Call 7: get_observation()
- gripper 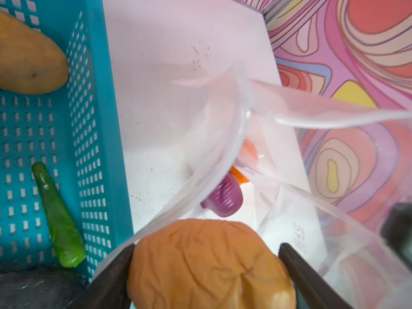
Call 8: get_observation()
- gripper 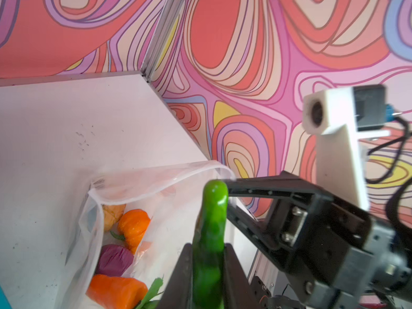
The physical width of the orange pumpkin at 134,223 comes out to 5.3 centimetres.
